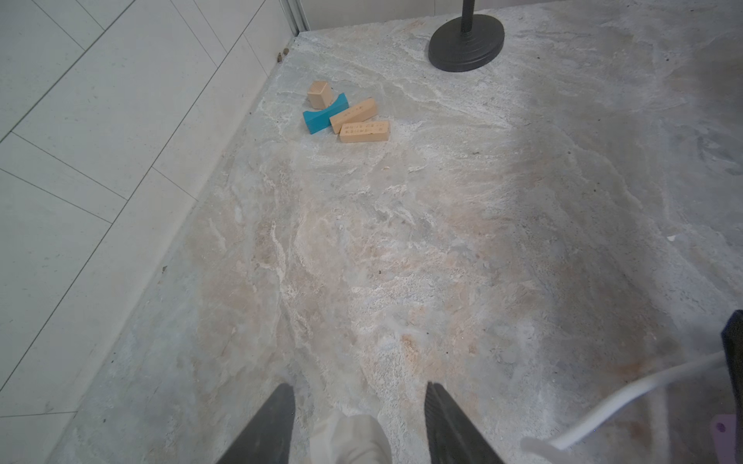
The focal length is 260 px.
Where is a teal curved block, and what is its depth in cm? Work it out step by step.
Position in the image: (315, 118)
Edges: (306, 124), (348, 103)
Span in the image = sqrt((348 - 306)^2 + (124 - 103)^2) = 47 px
True span: about 7.5 cm
Distance = focal length * true span / span in the image = 260 * 7.5 / 47 = 41.5 cm
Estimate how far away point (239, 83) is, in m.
0.503
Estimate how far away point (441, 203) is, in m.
0.324
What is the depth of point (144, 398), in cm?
31.3
